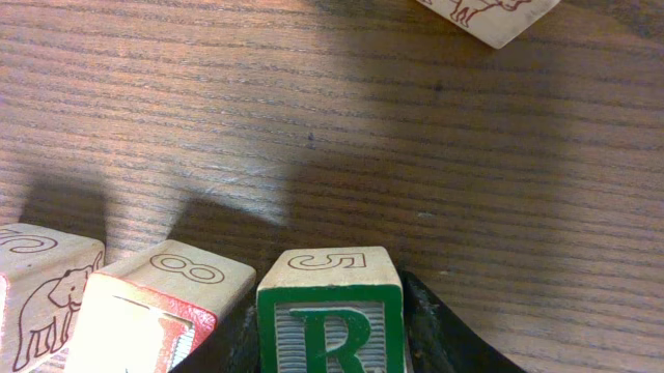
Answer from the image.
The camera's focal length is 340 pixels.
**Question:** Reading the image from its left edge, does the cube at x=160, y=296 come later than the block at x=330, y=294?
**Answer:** no

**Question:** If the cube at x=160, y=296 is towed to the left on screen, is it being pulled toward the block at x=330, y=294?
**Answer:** no

